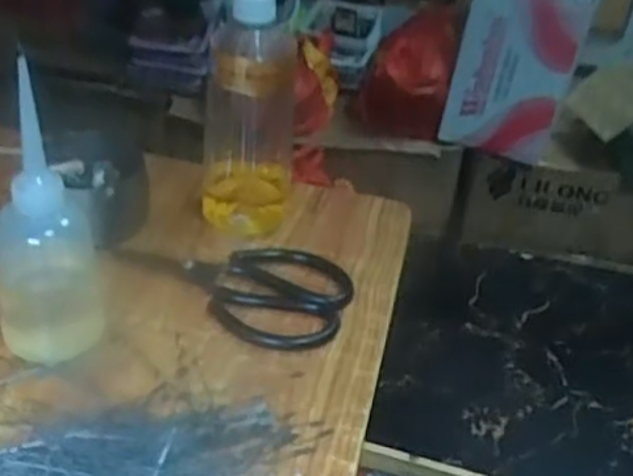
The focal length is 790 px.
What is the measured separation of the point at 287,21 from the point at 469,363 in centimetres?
95.3

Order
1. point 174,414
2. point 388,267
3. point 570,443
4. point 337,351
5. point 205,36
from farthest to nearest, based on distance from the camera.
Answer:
point 205,36, point 570,443, point 388,267, point 337,351, point 174,414

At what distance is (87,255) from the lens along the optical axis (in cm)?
51.2

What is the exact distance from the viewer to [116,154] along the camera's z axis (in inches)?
25.28

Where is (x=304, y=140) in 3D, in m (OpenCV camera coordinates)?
(-0.029, -0.238, 1.914)

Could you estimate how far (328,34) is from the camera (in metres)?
2.15

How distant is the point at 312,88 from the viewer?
1.91 m

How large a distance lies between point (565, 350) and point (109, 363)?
1.43m

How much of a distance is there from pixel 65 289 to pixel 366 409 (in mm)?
205

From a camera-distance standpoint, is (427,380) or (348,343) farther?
(427,380)

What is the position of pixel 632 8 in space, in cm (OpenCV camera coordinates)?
(82.7, -60.3, 212.8)

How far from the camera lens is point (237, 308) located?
1.798ft

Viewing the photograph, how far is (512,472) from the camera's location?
141.5 cm

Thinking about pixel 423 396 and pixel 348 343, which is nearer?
pixel 348 343

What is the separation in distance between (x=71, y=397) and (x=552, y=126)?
69.30 inches

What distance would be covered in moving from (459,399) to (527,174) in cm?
62.9

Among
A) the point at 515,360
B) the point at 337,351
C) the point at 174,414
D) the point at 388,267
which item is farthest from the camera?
the point at 515,360

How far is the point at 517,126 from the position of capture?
1986 mm

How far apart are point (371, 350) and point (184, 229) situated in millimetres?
186

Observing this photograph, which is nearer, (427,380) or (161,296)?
(161,296)

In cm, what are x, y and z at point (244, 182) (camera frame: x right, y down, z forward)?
(-5.9, -4.5, 63.8)

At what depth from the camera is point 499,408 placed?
1.56m

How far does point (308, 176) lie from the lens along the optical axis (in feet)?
6.26
